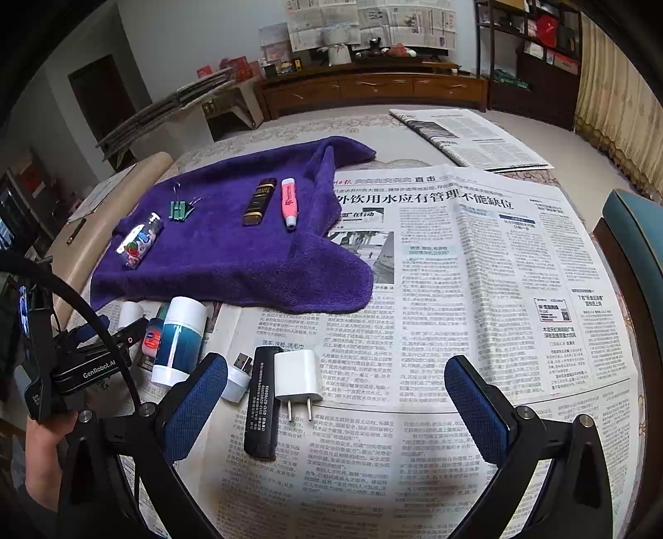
### Estimate depth: the spot at (156, 246). In centimetres, please. Don't use digits.
twenty-nine centimetres

### Depth ordering question: the spot at (477, 109) in front of the spot at (412, 278) relative to the camera?
no

### Work out how far the spot at (243, 466) is from the camera's viewpoint. In centimetres, please. Don't use digits.
thirteen centimetres

